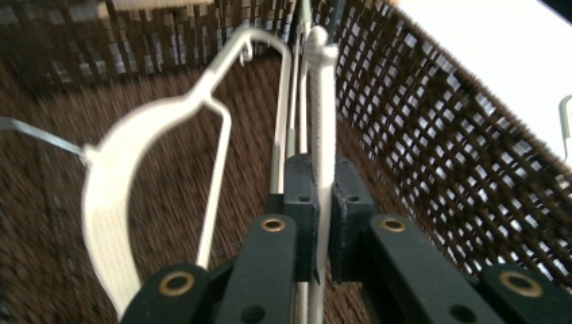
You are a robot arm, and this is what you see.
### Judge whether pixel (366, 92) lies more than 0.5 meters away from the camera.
no

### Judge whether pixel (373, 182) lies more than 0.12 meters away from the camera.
yes

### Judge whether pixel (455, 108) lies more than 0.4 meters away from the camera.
no

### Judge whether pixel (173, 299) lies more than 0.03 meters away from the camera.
yes

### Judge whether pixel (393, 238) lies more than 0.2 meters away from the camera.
no

